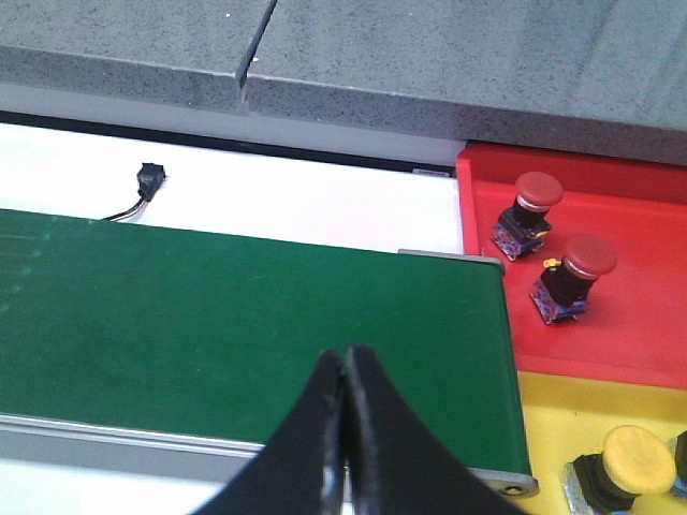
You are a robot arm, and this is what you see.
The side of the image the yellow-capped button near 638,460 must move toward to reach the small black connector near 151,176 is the left.
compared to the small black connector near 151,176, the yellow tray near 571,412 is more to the right in this shot.
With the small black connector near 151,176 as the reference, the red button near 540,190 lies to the right in the picture.
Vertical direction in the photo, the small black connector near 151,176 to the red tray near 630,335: down.
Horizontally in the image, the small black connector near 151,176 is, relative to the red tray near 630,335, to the left.
